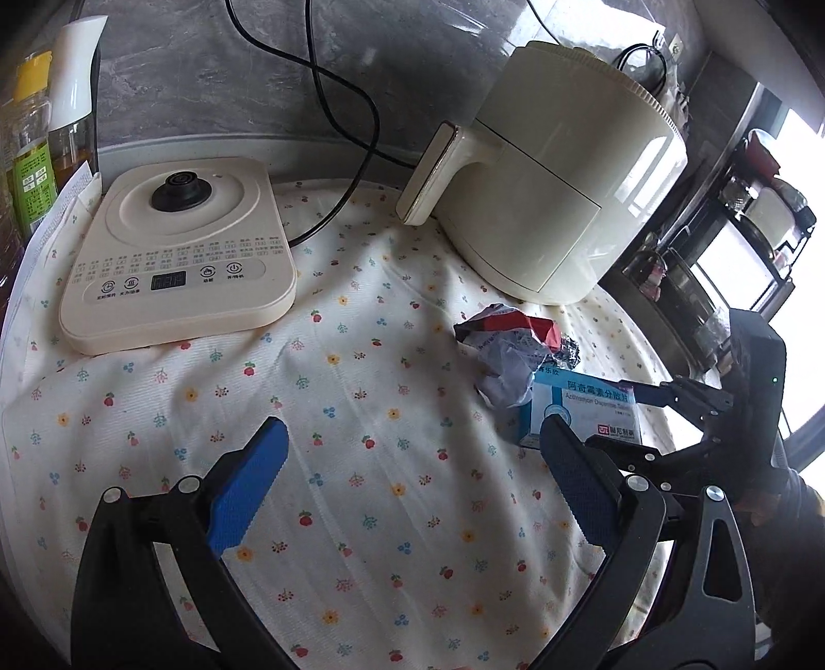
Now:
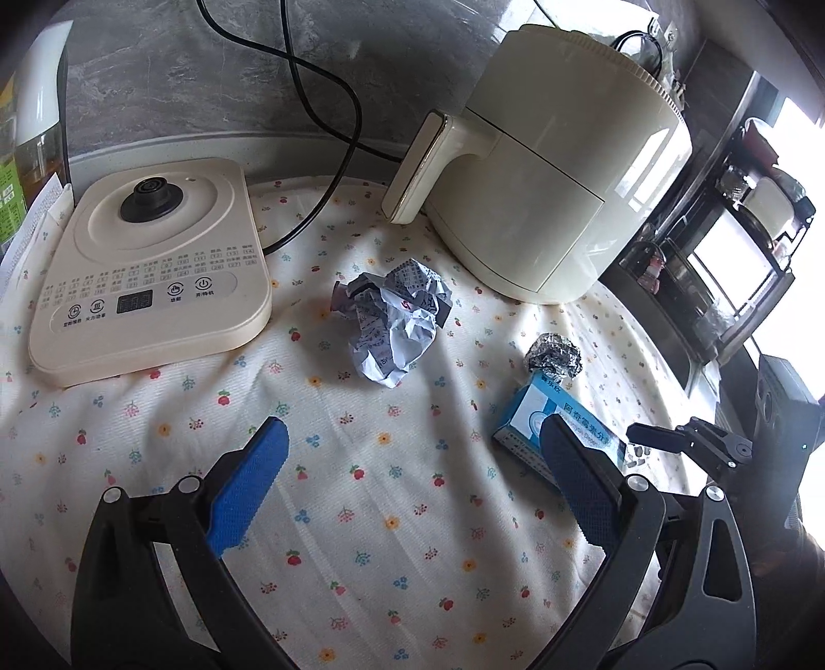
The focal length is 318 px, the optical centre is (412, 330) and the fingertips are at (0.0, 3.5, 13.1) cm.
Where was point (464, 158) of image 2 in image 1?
[473, 166]
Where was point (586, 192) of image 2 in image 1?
[584, 199]
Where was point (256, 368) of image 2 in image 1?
[280, 344]
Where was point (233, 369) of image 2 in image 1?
[259, 344]
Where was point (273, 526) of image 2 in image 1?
[288, 487]
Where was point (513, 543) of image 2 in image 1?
[511, 518]
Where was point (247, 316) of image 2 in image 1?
[275, 297]
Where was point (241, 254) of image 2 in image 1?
[268, 244]
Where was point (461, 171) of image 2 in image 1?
[469, 178]
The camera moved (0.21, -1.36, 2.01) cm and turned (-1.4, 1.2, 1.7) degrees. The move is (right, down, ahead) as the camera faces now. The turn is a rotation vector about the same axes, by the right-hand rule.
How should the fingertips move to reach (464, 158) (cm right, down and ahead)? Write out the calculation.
In image 1: (473, 166)
Lens distortion: too large to triangulate
Estimated depth ≈ 25.7 cm
Right of the camera ≈ 4.8 cm
Down from the camera ≈ -15.7 cm
Offset = (right, down, depth) − fingertips = (4.8, -15.7, 25.7) − (0.0, 3.5, 13.1) = (4.8, -19.2, 12.6) cm
Between the fingers? no
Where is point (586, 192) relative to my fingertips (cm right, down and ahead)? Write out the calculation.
In image 1: (584, 199)
Lens distortion: large, but it mostly cancels out here
With the camera's turn undone = (584, 199) rotated by (1.4, -1.2, -1.7) degrees = (573, 186)
Shift in x = 573 − 586 = -13 px
Pixels from centre = 573 − 412 = 161 px
Depth = (focal length × move right − pixels from centre × move ahead) / shift = (318 × 0.21 − 161 × 2.01) / (-13) = (66.78 − 323.61) / (-13) = -256.83 / (-13) = 19.8 cm
Right of the camera ≈ 13.2 cm
Down from the camera ≈ -10.4 cm
Offset = (right, down, depth) − fingertips = (13.2, -10.4, 19.8) − (0.0, 3.5, 13.1) = (13.2, -13.9, 6.7) cm
Between the fingers? no
